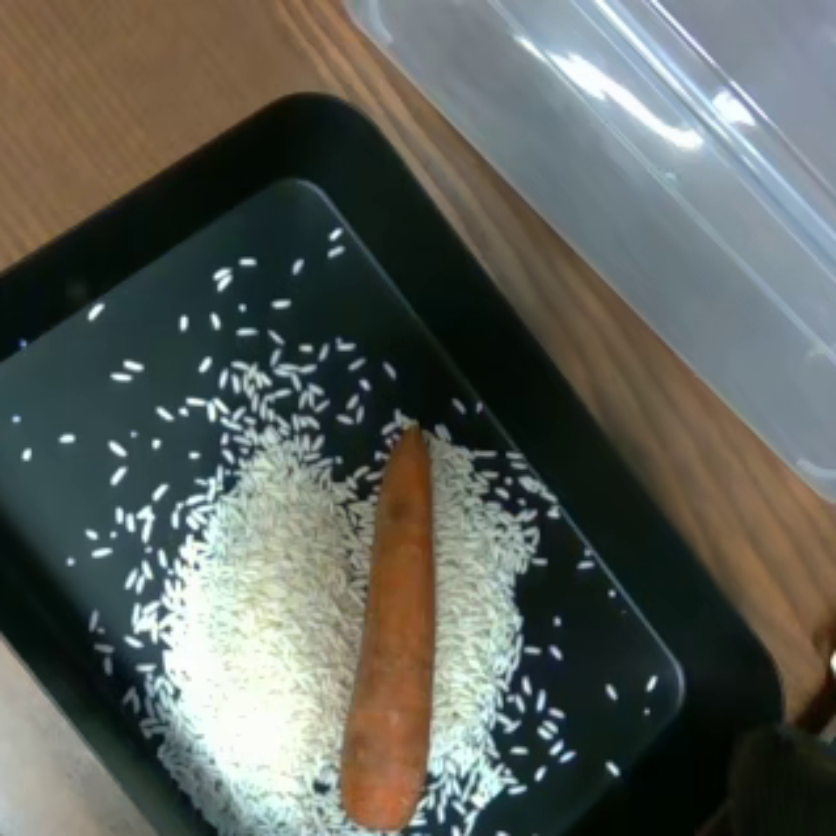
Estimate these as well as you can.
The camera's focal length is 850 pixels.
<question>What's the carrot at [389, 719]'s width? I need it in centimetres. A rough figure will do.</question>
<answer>About 2 centimetres.</answer>
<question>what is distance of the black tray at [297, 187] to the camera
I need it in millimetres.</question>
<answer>About 306 millimetres.</answer>
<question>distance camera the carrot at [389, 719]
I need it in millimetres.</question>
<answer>About 264 millimetres.</answer>
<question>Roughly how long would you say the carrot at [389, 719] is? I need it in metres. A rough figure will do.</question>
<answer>About 0.13 metres.</answer>
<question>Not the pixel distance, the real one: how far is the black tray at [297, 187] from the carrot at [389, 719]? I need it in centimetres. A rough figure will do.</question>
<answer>About 19 centimetres.</answer>
